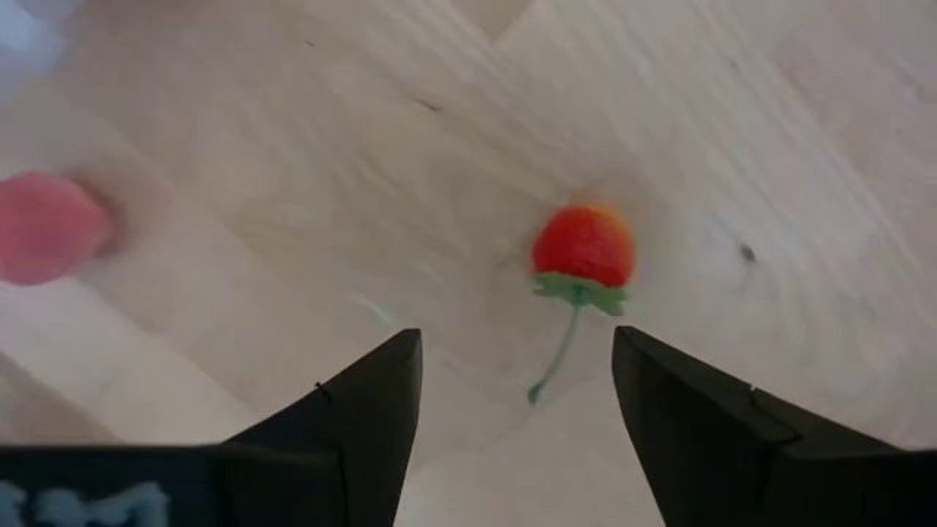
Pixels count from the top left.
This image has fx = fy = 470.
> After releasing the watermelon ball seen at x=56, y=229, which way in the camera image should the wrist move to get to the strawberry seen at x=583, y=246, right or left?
right
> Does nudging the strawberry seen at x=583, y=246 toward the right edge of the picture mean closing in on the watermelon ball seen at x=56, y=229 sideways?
no
